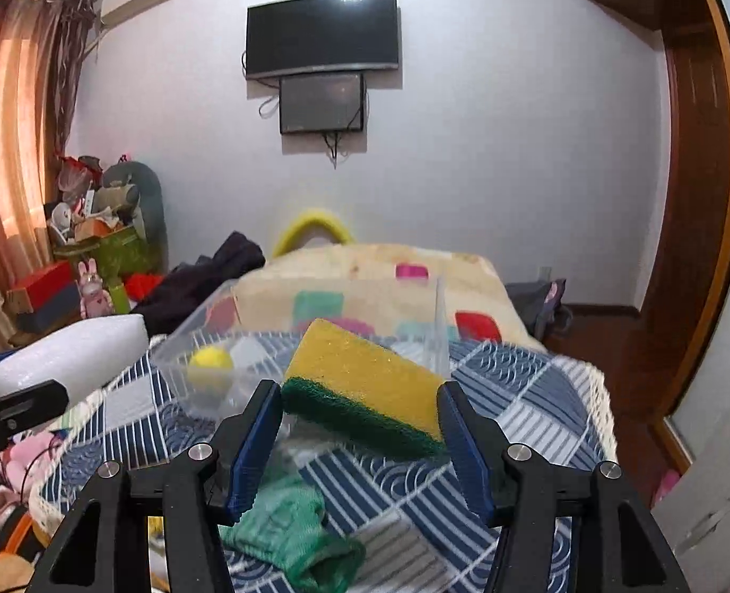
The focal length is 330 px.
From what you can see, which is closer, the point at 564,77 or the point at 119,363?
the point at 119,363

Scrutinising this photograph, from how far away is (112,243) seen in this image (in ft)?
4.111

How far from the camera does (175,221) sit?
5.323 ft

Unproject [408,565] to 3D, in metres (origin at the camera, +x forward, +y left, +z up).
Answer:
(0.157, -0.029, -0.172)

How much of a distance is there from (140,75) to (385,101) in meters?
1.442

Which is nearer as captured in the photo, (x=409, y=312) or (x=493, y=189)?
(x=409, y=312)

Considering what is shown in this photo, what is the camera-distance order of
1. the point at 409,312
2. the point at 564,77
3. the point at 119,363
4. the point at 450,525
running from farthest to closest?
the point at 564,77, the point at 409,312, the point at 450,525, the point at 119,363

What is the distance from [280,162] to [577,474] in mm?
1663

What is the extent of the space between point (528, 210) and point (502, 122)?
47.8 cm

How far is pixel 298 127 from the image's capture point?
1.351 m

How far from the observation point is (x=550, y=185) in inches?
57.77

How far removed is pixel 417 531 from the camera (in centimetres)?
18.0

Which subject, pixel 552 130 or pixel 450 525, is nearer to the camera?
pixel 450 525

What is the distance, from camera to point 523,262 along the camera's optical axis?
166.3 centimetres

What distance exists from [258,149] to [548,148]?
147.7 cm

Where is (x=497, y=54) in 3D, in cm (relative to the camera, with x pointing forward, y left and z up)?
(119.4, -66.0, 120.1)

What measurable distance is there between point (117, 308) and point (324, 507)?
1100 mm

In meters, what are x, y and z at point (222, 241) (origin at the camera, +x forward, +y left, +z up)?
(1.676, 0.785, 0.309)

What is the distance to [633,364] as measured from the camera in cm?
132.1

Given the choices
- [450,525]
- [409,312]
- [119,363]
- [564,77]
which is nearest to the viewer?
[119,363]

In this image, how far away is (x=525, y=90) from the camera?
4.147ft

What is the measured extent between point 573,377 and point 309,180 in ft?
4.885

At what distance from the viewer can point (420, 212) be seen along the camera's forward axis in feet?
5.186
